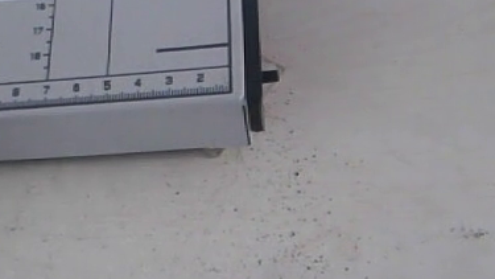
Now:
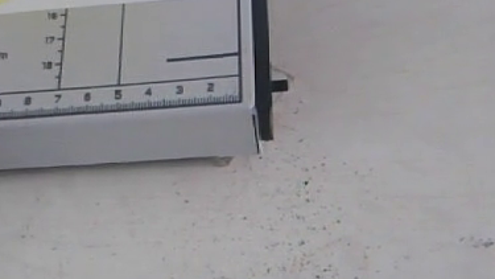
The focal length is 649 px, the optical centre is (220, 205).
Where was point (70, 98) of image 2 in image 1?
[59, 89]
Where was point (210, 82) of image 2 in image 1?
[200, 73]
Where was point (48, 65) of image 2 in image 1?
[36, 56]
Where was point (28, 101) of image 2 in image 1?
[16, 92]
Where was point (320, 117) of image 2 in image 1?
[310, 108]
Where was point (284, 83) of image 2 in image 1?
[274, 74]
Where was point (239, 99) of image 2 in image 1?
[229, 90]
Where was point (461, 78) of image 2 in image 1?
[452, 69]
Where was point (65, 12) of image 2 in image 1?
[53, 2]
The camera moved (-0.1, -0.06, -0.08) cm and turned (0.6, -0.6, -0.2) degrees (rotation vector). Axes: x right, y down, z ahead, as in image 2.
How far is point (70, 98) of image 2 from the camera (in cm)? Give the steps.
Match in image 1: (59, 89)
Lens distortion: small
With the camera's turn undone = (59, 89) rotated by (-0.6, 0.6, 0.2) degrees = (67, 96)
Parallax in x = 67 - 70 = -3 px, too small to triangulate
Depth by eye ≈ 21.1 cm
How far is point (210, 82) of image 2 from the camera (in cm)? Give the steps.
Match in image 1: (200, 73)
Lens distortion: small
With the camera's turn undone = (200, 73) rotated by (-0.6, 0.6, 0.2) degrees = (207, 80)
Parallax in x = 207 - 210 = -3 px, too small to triangulate
Depth by eye ≈ 20.6 cm
